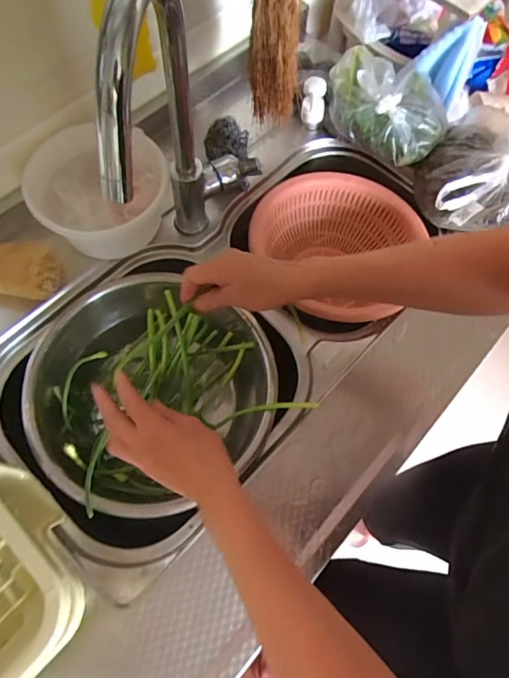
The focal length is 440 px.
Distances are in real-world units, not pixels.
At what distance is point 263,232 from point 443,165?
0.927ft

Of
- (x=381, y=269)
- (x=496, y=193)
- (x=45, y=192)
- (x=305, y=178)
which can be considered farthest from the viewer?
(x=305, y=178)

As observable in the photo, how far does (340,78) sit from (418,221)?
246mm

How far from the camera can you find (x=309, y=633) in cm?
29.5

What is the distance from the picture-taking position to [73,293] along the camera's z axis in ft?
1.872

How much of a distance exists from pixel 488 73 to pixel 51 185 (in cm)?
73.5

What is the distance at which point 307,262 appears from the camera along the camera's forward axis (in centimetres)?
42.6

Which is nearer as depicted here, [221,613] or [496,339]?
[221,613]

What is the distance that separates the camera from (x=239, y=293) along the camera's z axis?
0.443 metres

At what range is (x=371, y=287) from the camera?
0.418m

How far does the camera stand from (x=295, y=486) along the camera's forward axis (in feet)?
1.658

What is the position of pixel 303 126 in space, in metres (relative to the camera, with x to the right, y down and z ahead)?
(0.079, -0.342, 0.702)

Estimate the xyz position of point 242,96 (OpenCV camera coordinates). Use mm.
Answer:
(-20, -420, 757)

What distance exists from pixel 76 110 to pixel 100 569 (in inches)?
20.77

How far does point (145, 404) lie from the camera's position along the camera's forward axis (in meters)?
0.418

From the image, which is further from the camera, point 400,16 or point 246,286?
point 400,16

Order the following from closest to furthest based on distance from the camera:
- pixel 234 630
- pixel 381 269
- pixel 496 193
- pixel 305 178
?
1. pixel 381 269
2. pixel 234 630
3. pixel 496 193
4. pixel 305 178

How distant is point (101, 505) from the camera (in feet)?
1.620

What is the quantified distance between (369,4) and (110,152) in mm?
642

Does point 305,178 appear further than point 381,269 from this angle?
Yes

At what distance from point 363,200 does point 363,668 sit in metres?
0.612

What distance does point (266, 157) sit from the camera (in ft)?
2.345

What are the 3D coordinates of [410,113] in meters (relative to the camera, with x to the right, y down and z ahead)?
(0.226, -0.328, 0.635)
